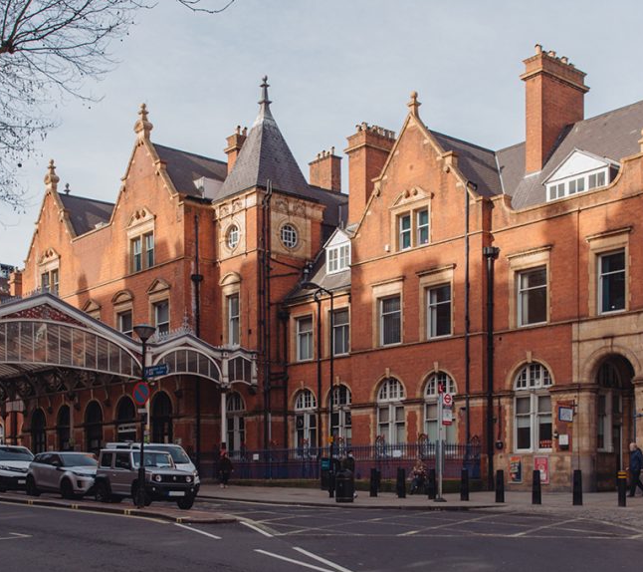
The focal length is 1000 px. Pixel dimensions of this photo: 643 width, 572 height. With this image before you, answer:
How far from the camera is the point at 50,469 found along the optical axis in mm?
31119

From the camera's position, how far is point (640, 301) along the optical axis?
31.5m

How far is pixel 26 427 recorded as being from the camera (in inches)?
2372

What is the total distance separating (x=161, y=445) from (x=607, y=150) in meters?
19.1

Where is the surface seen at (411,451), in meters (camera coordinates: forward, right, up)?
(36.64, 3.32, -6.10)

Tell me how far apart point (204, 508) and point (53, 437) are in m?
33.7

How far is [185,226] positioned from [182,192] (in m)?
2.34

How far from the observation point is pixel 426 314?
128 feet

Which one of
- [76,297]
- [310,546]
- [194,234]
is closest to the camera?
[310,546]

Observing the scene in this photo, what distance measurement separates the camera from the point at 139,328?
27.1 meters

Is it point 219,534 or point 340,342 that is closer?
point 219,534

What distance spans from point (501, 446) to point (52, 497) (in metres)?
15.4

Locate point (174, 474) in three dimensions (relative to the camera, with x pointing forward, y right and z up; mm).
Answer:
(26088, -3841, -4934)

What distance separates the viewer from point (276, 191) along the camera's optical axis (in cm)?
4773

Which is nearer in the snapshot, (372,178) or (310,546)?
(310,546)

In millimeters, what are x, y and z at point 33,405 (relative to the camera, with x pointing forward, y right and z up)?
(59729, -17171, -7092)

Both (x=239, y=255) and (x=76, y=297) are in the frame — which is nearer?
(x=239, y=255)

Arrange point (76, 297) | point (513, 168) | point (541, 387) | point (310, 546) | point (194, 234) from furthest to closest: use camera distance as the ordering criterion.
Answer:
point (76, 297) > point (194, 234) > point (513, 168) > point (541, 387) > point (310, 546)

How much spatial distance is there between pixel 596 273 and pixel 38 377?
95.6 feet

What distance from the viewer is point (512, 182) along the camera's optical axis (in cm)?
3993

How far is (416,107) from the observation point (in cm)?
4077

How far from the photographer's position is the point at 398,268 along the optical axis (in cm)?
4039

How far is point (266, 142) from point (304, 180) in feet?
8.67
